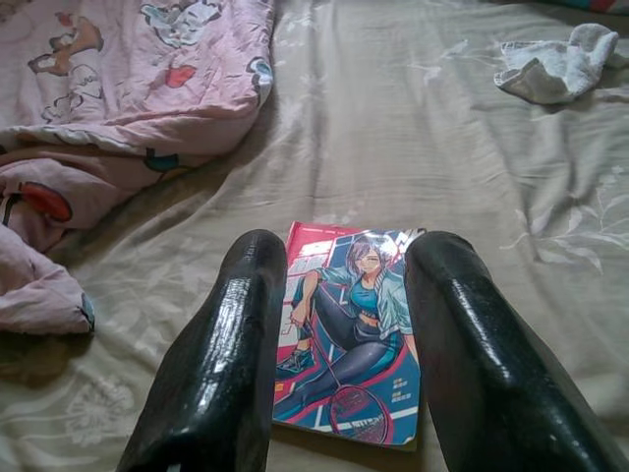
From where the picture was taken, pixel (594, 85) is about 54.4 cm away.
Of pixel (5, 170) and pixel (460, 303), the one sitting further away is pixel (5, 170).
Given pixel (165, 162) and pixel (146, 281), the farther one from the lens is pixel (165, 162).
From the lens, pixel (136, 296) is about 40.5 cm away.
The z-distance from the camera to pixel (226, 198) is 48.3 cm.
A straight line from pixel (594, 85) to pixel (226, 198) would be 52.8 cm long.
